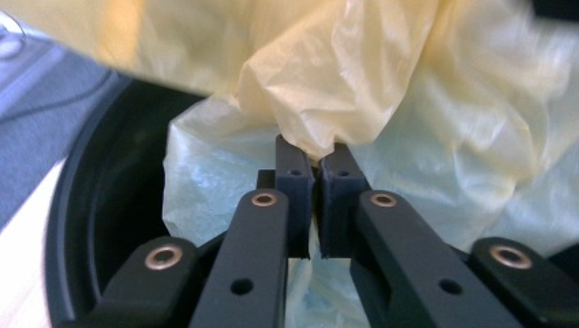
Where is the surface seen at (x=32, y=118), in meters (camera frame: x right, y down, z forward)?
(-1.138, -0.203, 1.300)

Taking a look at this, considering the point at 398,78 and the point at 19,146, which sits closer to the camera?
the point at 398,78

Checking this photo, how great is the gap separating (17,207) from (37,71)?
74.1 centimetres

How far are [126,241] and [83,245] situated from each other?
2.6 centimetres

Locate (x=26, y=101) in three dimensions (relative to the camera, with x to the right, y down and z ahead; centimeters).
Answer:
(-120.4, -28.5, 134.7)

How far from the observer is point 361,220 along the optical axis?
0.08m

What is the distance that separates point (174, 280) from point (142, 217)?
132mm

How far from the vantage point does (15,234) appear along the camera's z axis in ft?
1.29

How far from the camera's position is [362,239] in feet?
0.26

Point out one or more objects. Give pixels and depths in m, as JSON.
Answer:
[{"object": "bag", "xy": [328, 89], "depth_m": 0.101}]

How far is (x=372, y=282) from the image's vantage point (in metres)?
0.07

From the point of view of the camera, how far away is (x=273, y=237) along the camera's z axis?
0.210 feet

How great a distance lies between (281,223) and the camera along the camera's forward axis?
0.07 m

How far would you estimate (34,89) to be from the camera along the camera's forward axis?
4.544 feet

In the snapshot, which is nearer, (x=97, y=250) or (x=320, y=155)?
(x=320, y=155)

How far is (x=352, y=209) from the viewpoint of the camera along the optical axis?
8.6 cm

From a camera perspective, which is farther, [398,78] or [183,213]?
[183,213]

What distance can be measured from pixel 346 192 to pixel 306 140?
0.082 ft
